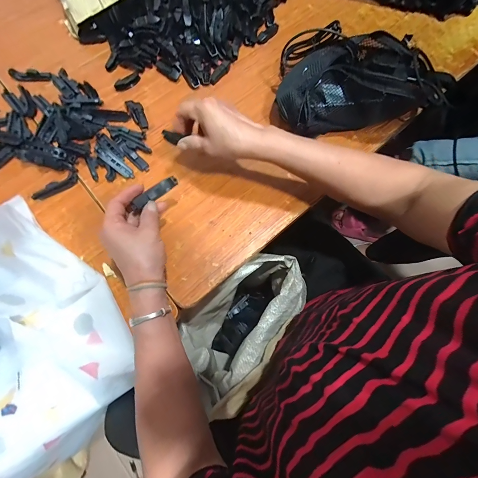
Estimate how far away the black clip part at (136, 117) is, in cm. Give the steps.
Edges: (131, 100), (143, 130)
True size ≈ 6.0 cm
Size in the image = √((143 - 131)² + (130 - 100)²) = 32 px
Focal length ≈ 260 px
Distance = focal length × true size / size in the image = 260 × 6.0 / 32 = 48.8 cm
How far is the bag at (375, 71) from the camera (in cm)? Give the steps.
Edges: (284, 123), (451, 74)
True size ≈ 29.9 cm
Size in the image = √((451 - 284)² + (123 - 74)²) = 174 px
Distance = focal length × true size / size in the image = 260 × 29.9 / 174 = 44.7 cm
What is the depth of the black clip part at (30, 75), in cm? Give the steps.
Edges: (9, 74), (52, 76)
True size ≈ 8.3 cm
Size in the image = √((52 - 9)² + (76 - 74)²) = 43 px
Distance = focal length × true size / size in the image = 260 × 8.3 / 43 = 50.2 cm
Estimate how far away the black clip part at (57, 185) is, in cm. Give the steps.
Edges: (32, 199), (78, 176)
True size ≈ 8.6 cm
Size in the image = √((78 - 32)² + (199 - 176)²) = 51 px
Distance = focal length × true size / size in the image = 260 × 8.6 / 51 = 43.8 cm
